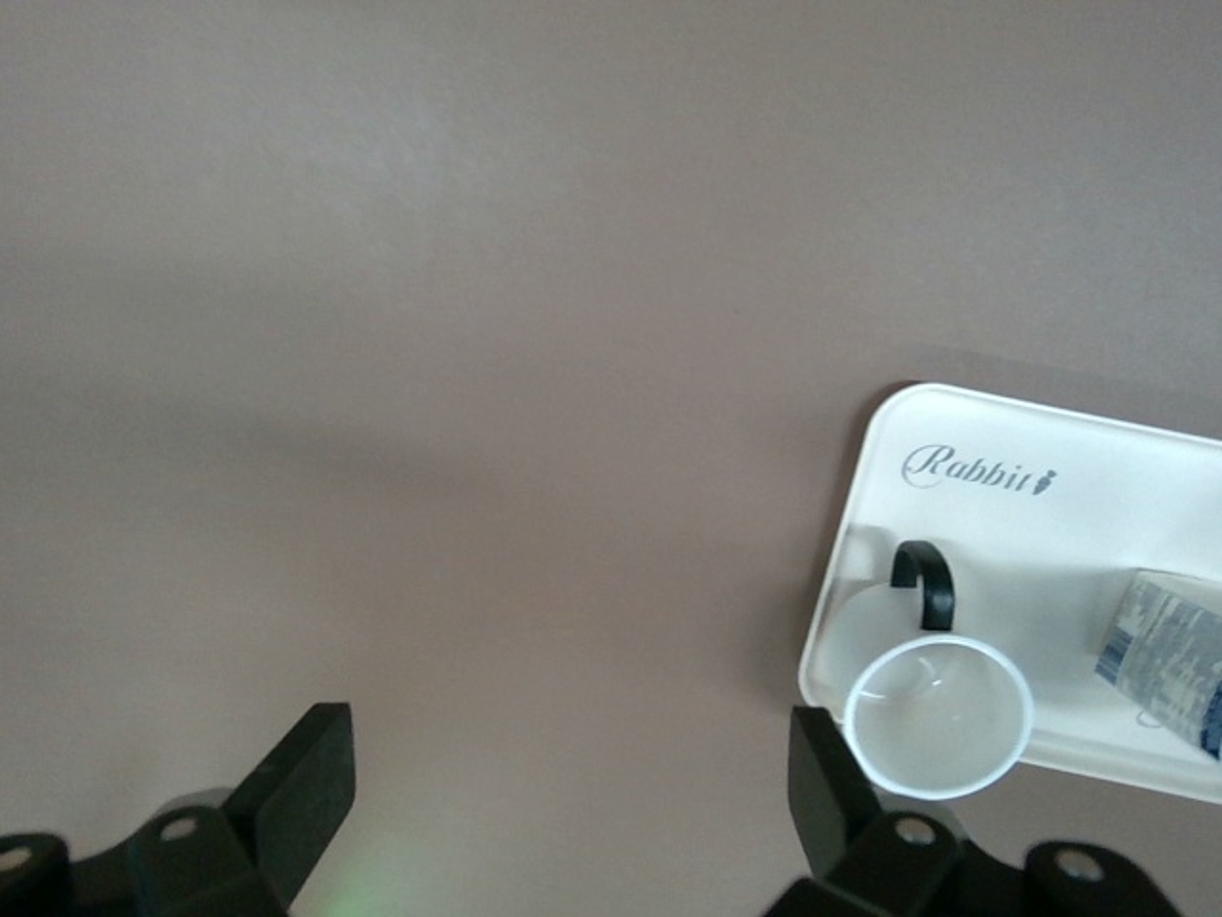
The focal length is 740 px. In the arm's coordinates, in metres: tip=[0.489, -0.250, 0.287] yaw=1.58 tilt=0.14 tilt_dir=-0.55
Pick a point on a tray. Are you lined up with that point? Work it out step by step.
Tray: at (1045, 505)
Where the gripper would land: (636, 467)
Gap right in the picture ≈ 0.243 m
Gap up in the picture ≈ -0.024 m
Picture right, in the arm's axes = (cos(yaw), sin(yaw)) = (cos(1.58), sin(1.58)) = (-0.009, 1.000)
Picture up, in the arm's axes = (-sin(yaw), cos(yaw)) = (-1.000, -0.009)
Move = gap right · picture right + gap up · picture up = 0.243 · (-0.009, 1.000) + (-0.024) · (-1.000, -0.009) = (0.022, 0.243) m
Goal = tip + move = (0.489, -0.250) + (0.022, 0.243) = (0.511, -0.007) m
Distance to move = √(0.022² + 0.243²) = 0.244 m
Lined up (within 0.02 m)? 0.244 ≥ 0.02, so no
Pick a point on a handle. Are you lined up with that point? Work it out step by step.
Handle: at (919, 558)
Where the gripper would land: (636, 467)
Gap right in the picture ≈ 0.154 m
Gap up in the picture ≈ -0.039 m
Picture right, in the arm's axes = (cos(yaw), sin(yaw)) = (cos(1.58), sin(1.58)) = (-0.009, 1.000)
Picture up, in the arm's axes = (-sin(yaw), cos(yaw)) = (-1.000, -0.009)
Move = gap right · picture right + gap up · picture up = 0.154 · (-0.009, 1.000) + (-0.039) · (-1.000, -0.009) = (0.038, 0.154) m
Goal = tip + move = (0.489, -0.250) + (0.038, 0.154) = (0.527, -0.096) m
Distance to move = √(0.038² + 0.154²) = 0.159 m
Lined up (within 0.02 m)? 0.159 ≥ 0.02, so no
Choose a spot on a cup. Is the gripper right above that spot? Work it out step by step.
Cup: at (940, 711)
Where the gripper would land: (636, 467)
Gap right in the picture ≈ 0.187 m
Gap up in the picture ≈ -0.152 m
Picture right, in the arm's axes = (cos(yaw), sin(yaw)) = (cos(1.58), sin(1.58)) = (-0.009, 1.000)
Picture up, in the arm's axes = (-sin(yaw), cos(yaw)) = (-1.000, -0.009)
Move = gap right · picture right + gap up · picture up = 0.187 · (-0.009, 1.000) + (-0.152) · (-1.000, -0.009) = (0.150, 0.188) m
Goal = tip + move = (0.489, -0.250) + (0.150, 0.188) = (0.639, -0.062) m
Distance to move = √(0.150² + 0.188²) = 0.241 m
Lined up (within 0.02 m)? 0.241 ≥ 0.02, so no
